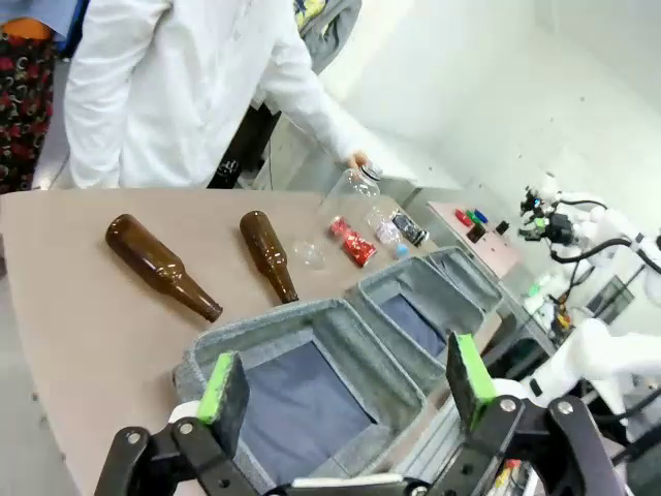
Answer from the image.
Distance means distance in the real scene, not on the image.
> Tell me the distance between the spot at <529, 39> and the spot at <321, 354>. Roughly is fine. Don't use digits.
four hundred twenty-one centimetres
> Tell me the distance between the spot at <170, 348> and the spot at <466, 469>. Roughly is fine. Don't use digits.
forty-three centimetres
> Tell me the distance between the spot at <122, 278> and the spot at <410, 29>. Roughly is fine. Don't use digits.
two hundred forty-one centimetres
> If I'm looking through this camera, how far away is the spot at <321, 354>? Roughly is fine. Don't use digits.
fifty-seven centimetres
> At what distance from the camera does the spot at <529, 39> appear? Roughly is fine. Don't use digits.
three hundred nineteen centimetres
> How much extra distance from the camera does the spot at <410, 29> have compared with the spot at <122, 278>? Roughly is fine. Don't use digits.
one hundred sixty-nine centimetres
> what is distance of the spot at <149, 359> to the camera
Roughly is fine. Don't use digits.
forty centimetres
